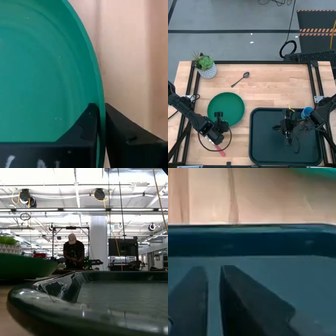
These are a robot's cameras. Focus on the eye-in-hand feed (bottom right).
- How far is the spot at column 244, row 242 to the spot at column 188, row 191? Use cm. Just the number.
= 8.6
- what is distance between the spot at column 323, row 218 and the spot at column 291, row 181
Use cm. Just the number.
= 5.1
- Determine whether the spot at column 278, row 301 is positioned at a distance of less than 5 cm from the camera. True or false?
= False
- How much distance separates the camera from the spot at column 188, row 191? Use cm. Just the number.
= 34.7
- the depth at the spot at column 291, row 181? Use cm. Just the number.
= 36.9
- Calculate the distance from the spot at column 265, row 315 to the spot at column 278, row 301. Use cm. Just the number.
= 1.0
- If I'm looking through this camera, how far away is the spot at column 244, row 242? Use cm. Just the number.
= 31.0
